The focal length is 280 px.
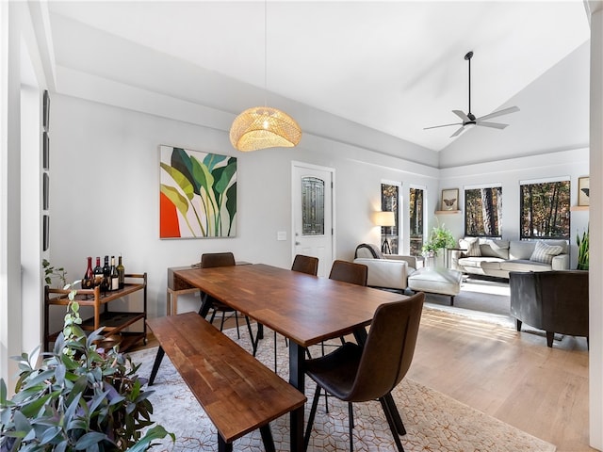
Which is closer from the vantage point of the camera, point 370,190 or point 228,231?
point 228,231

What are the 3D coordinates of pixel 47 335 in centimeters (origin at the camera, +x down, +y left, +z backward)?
(85, 196, -220)

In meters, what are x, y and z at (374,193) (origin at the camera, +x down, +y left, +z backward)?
(-0.65, -1.47, -5.72)

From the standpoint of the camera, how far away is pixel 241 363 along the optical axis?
57.0 inches

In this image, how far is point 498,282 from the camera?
5.87 m

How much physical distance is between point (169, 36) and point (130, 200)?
1714 millimetres

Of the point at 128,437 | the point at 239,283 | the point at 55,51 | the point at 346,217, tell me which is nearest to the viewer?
the point at 128,437

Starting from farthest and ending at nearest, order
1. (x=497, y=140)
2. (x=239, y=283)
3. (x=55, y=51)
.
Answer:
(x=497, y=140) → (x=55, y=51) → (x=239, y=283)

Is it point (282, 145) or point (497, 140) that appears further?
point (497, 140)

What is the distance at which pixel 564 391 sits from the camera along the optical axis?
80.4 inches

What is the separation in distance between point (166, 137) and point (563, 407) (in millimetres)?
4128

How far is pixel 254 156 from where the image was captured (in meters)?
3.90

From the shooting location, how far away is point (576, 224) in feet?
18.2

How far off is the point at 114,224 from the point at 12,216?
1683mm

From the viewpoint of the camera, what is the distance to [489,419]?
174cm

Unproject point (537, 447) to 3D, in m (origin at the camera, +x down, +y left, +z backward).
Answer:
(1.19, -1.27, -1.53)

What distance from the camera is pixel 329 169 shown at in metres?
4.86

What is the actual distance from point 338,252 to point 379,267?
875 millimetres

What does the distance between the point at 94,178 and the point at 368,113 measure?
4.19 m

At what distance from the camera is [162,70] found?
312 cm

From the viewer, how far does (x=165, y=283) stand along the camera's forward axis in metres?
3.20

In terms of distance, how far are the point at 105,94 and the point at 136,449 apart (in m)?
3.25

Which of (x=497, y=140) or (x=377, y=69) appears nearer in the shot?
(x=377, y=69)
